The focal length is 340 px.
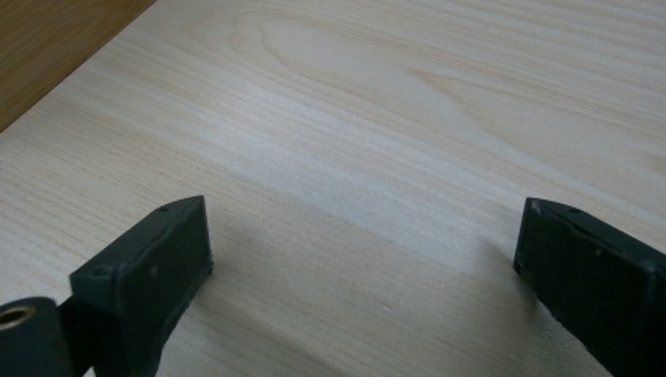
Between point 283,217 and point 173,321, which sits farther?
point 283,217

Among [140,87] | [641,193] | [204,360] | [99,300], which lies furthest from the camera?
[140,87]

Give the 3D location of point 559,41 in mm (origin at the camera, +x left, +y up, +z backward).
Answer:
(-96, 62, -143)

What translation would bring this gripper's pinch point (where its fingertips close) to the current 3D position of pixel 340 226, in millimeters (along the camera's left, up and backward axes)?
(6, -5, 7)

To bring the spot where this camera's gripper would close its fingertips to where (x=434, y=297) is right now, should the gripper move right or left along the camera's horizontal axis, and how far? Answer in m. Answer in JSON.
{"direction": "right", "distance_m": 0.020}

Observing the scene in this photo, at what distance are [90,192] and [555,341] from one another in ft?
0.478

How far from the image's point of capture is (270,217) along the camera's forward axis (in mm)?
107

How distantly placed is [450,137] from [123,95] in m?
0.124

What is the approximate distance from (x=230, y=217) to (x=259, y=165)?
20mm

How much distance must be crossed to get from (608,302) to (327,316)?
0.062 m

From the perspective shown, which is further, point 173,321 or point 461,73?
point 461,73

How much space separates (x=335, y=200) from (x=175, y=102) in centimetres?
7.3

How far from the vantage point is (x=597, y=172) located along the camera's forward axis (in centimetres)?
11.4

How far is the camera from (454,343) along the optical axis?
9.0 centimetres

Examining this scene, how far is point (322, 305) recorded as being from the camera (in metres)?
0.094

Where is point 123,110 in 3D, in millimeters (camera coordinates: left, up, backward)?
(78, 29, -127)

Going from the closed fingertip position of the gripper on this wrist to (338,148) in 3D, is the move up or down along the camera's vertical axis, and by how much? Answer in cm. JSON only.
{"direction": "up", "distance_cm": 2.0}

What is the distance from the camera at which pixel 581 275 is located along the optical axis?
0.216ft

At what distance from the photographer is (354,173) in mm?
114

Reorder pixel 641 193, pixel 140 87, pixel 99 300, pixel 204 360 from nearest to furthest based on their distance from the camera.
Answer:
pixel 99 300
pixel 204 360
pixel 641 193
pixel 140 87

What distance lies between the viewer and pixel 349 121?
0.124m

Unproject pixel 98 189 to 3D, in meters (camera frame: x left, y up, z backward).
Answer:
(0.077, 0.000, -0.112)

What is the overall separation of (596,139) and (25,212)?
7.62 inches

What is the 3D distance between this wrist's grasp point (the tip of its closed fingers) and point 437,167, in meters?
0.030

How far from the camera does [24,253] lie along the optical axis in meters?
0.102

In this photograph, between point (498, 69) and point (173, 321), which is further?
point (498, 69)

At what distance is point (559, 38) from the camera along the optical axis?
0.144m
